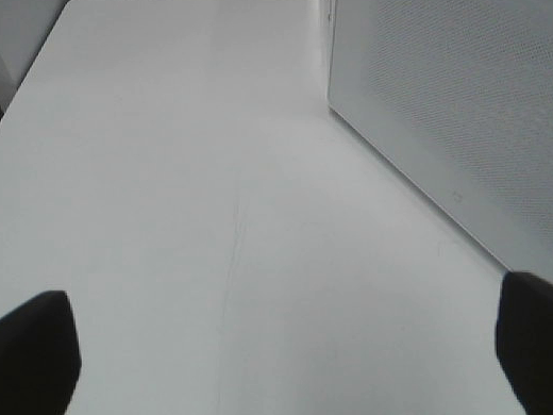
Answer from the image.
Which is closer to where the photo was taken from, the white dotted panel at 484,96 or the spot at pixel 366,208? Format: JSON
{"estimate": "white dotted panel at 484,96"}
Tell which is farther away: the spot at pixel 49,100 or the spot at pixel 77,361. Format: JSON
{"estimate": "spot at pixel 49,100"}
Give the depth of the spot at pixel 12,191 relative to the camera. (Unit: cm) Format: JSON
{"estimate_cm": 48.8}
